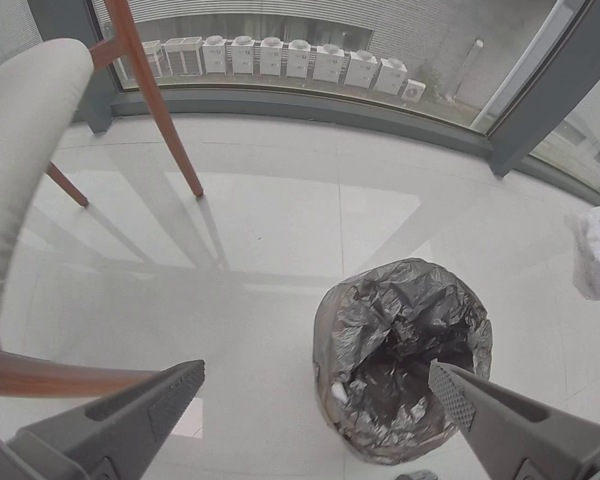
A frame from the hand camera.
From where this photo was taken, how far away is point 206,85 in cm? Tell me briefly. I'd estimate 64.0 cm.
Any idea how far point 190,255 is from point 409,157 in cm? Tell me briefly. They're about 67.8 cm apart.
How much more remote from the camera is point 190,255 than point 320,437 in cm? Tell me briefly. Roughly 11.6 cm farther from the camera.
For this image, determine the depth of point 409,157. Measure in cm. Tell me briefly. Roughly 69.3 cm from the viewpoint.
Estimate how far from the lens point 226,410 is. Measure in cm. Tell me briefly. Approximately 38.3 cm.
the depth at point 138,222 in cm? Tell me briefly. Approximately 50.2 cm.
